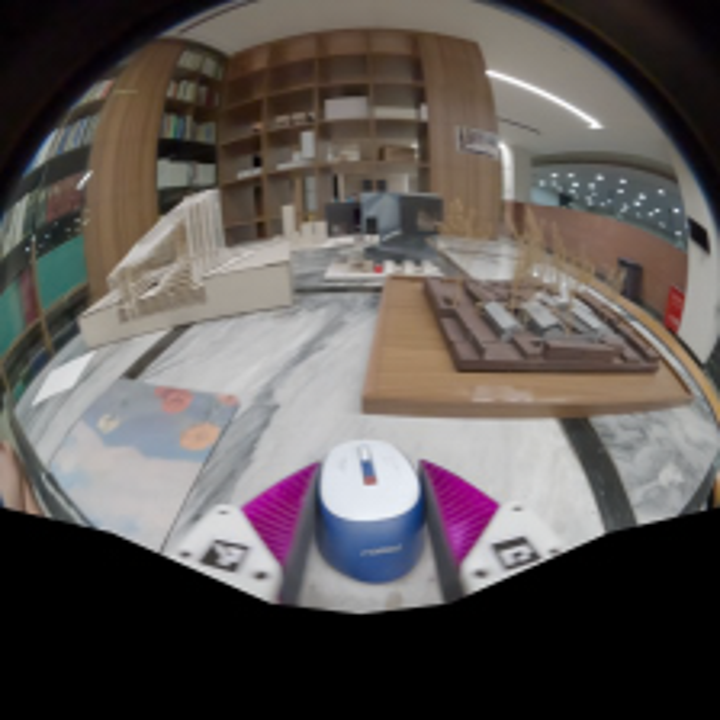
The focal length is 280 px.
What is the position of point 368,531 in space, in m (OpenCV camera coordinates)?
(0.003, 0.077, 0.108)

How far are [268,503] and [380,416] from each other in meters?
0.163

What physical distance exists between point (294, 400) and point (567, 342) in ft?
1.087

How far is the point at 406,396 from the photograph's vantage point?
0.816ft

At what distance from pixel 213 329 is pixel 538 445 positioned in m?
0.497

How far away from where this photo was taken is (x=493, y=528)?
0.080 metres

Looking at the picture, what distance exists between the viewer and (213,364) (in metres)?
0.343

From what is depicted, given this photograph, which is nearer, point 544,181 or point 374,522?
point 374,522

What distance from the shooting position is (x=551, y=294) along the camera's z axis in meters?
0.441

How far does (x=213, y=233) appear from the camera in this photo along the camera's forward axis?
0.466m

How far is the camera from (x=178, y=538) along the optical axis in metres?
0.137

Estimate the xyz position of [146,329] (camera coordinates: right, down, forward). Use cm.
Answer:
(-44.3, -6.2, 45.3)

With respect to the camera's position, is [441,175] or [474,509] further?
[441,175]

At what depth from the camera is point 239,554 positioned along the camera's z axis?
68 millimetres

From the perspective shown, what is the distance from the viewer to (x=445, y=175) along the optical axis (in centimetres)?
212.3

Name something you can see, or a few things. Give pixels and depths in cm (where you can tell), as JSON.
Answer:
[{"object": "glass-topped table", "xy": [306, 371]}, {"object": "white building model", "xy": [178, 274], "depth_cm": 43.7}]

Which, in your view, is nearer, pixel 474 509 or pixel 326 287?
pixel 474 509

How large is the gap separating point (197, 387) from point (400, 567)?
0.968 ft
